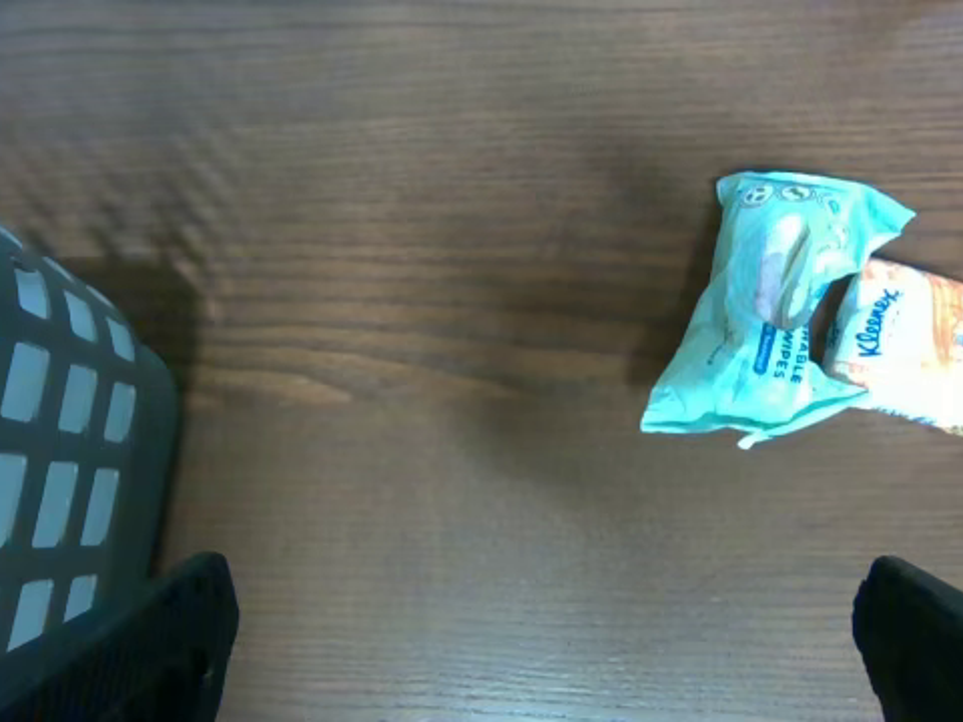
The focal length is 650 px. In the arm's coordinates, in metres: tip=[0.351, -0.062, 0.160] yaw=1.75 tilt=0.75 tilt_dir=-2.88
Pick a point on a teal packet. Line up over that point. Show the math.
Teal packet: at (743, 382)
Where the gripper would land: (566, 571)
Offset right in the picture ≈ 0.063 m
Offset up in the picture ≈ 0.065 m
Picture right, in the arm's axes = (cos(yaw), sin(yaw)) = (cos(1.75), sin(1.75)) = (-0.178, 0.984)
Picture up, in the arm's axes = (-sin(yaw), cos(yaw)) = (-0.984, -0.178)
Move = offset right × picture right + offset up × picture up = 0.063 × (-0.178, 0.984) + 0.065 × (-0.984, -0.178) = (-0.075, 0.050) m
New position = tip + move = (0.351, -0.062) + (-0.075, 0.050) = (0.276, -0.012) m
Length of the move = √((-0.075)² + 0.050²) = 0.090 m
Lined up before the move (within 0.02 m)? 0.090 ≥ 0.02, so no
